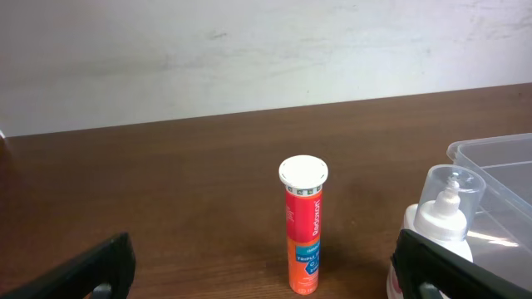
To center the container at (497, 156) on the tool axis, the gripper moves 23 cm to the right and 5 cm down.
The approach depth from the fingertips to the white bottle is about 8 cm.
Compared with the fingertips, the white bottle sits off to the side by 12 cm to the right.
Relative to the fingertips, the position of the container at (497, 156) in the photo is higher.
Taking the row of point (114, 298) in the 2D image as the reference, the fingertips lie above it.
